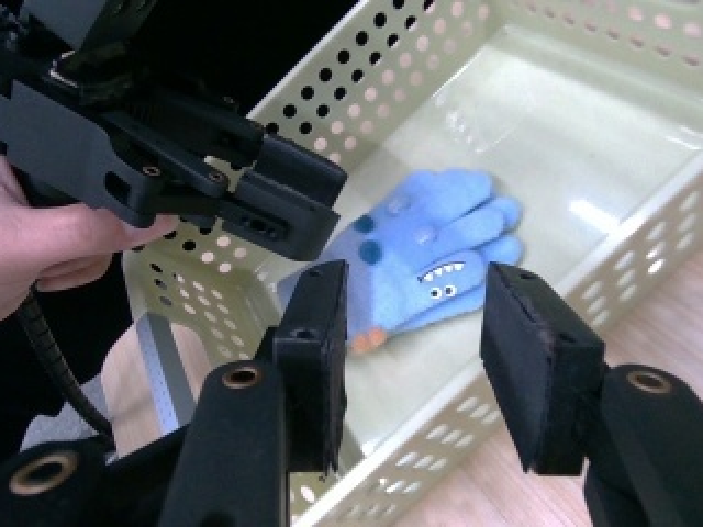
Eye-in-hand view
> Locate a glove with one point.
427,264
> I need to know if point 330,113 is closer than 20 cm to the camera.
no
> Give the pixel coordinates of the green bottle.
green bottle not found
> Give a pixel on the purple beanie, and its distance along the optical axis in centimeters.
purple beanie not found
